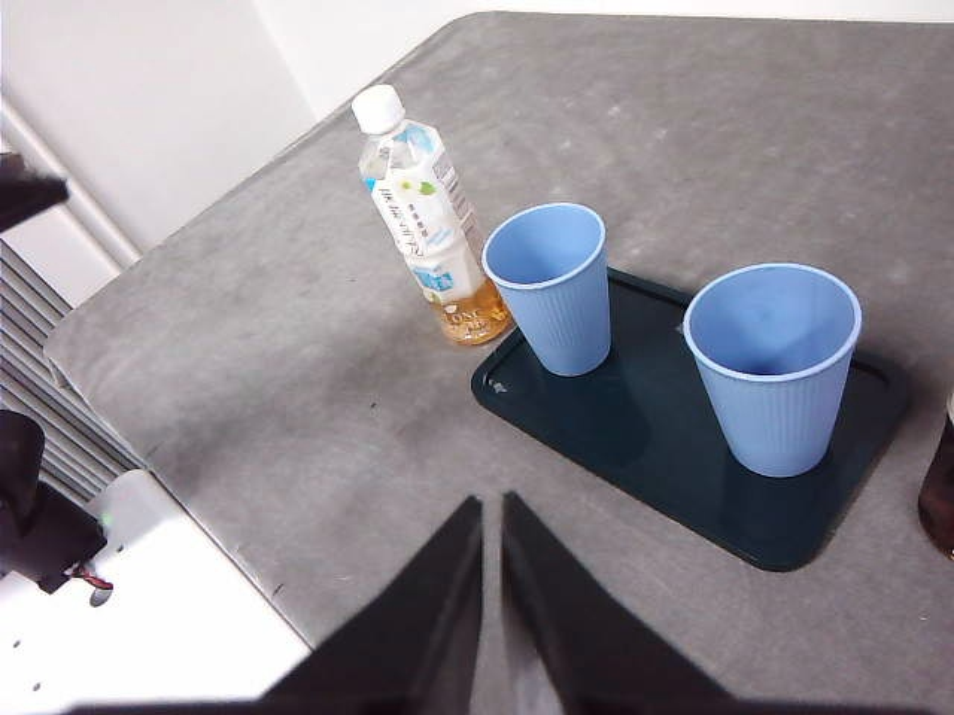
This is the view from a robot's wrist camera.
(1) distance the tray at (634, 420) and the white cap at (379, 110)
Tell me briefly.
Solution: ~262 mm
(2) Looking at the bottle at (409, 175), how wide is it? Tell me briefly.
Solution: Just about 59 mm.
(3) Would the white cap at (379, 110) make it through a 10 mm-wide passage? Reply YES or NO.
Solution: NO
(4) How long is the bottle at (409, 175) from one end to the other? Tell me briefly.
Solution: 211 mm or so.
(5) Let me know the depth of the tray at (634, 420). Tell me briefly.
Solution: 454 mm from the camera.
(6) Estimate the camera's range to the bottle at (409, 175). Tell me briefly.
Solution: Roughly 439 mm.
